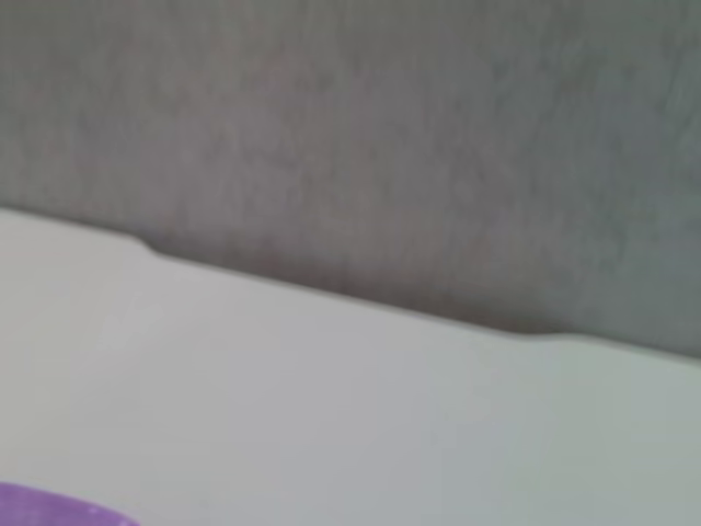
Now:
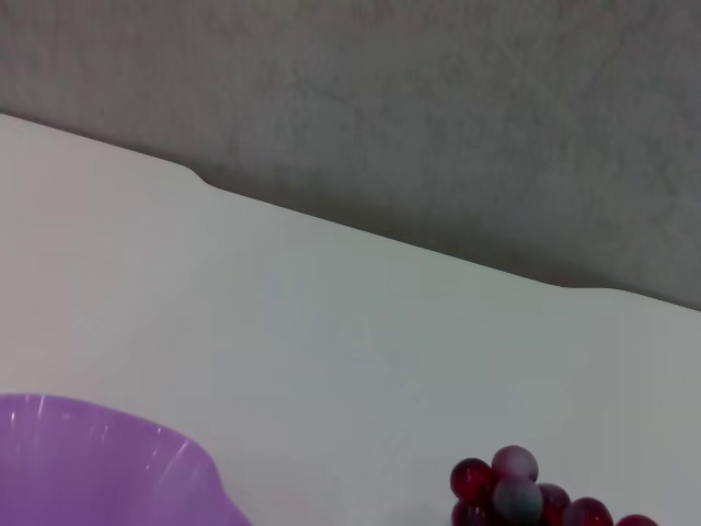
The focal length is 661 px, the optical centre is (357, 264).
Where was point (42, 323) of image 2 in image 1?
out of view
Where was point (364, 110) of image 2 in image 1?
[311, 170]
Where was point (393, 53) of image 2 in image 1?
[336, 114]
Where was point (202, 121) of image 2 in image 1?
[147, 190]
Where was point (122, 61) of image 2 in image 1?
[64, 136]
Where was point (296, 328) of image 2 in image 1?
[249, 393]
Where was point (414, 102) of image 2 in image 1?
[360, 160]
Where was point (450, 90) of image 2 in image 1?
[394, 147]
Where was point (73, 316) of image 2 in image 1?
[8, 395]
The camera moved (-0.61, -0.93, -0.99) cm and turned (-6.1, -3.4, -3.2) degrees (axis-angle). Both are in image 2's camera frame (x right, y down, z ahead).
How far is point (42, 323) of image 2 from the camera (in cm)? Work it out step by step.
In image 1: out of view, so can't triangulate
Depth ≈ 41.6 cm
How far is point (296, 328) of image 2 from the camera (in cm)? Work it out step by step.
In image 1: (249, 393)
Lens distortion: small
Without the rotation = (249, 393) rotated by (6.1, 3.4, 3.2) degrees = (285, 315)
Disparity in y = 315 − 328 = -13 px
Pixels from centre = 315 − 264 = 51 px
Depth = (focal length × move down − pixels from centre × move ahead) ÷ disparity = (661 × (-0.93) − 51 × (-0.99)) ÷ (-13) = (-614.73 − (-50.49)) ÷ (-13) = -564.24 ÷ (-13) = 43.4 cm
